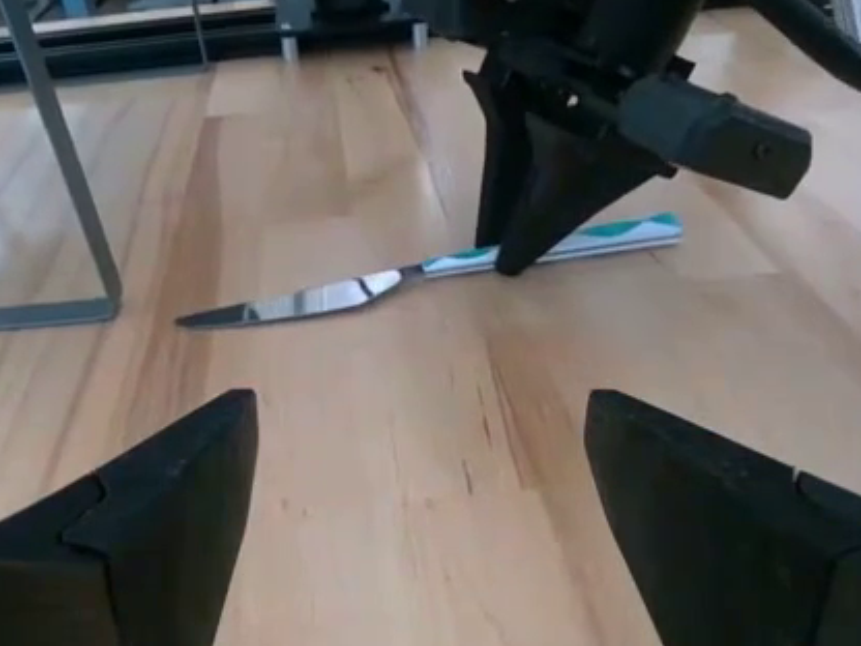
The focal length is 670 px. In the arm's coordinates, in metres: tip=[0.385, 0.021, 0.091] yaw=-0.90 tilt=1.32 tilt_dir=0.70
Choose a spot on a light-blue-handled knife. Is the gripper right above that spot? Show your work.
Light-blue-handled knife: at (646, 232)
Going straight down, the gripper lands: below the picture
Error right in the picture ≈ 0.112 m
Error up in the picture ≈ 0.194 m
Picture right, in the arm's axes = (cos(yaw), sin(yaw)) = (cos(-0.90), sin(-0.90)) = (0.622, -0.783)
Picture up, in the arm's axes = (-sin(yaw), cos(yaw)) = (0.783, 0.622)
Move = error right × picture right + error up × picture up = 0.112 × (0.622, -0.783) + 0.194 × (0.783, 0.622) = (0.222, 0.033) m
Target = tip + move = (0.385, 0.021) + (0.222, 0.033) = (0.607, 0.054) m
Distance to move = √(0.222² + 0.033²) = 0.224 m
Lined up (within 0.02 m)? 0.224 ≥ 0.02, so no
